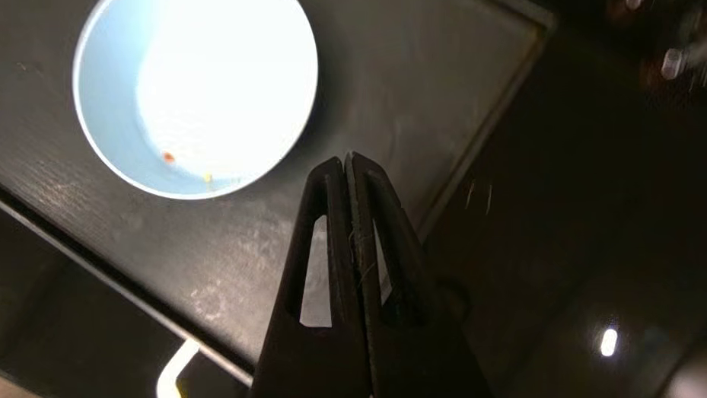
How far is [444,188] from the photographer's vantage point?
27.7cm

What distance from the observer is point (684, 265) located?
27.2 centimetres

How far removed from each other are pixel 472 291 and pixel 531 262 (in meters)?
0.035

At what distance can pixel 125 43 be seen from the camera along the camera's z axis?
0.842 ft

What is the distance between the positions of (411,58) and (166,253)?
178 mm

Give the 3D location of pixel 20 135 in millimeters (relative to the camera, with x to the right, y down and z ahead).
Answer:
(-204, -38, 277)

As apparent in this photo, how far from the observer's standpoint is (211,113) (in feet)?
0.900

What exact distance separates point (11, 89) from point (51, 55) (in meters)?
0.033

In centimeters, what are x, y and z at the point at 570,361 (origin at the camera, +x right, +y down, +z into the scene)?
(11.3, 8.6, 26.8)

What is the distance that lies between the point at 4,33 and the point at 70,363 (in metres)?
0.210

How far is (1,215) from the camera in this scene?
0.277 metres

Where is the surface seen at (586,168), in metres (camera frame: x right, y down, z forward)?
(0.126, -0.017, 0.280)

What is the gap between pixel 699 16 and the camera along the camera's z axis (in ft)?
0.948

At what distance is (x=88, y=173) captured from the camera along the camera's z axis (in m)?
0.274

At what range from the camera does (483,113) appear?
28.0 cm

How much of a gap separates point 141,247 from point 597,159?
259 mm

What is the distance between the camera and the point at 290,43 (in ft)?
0.848
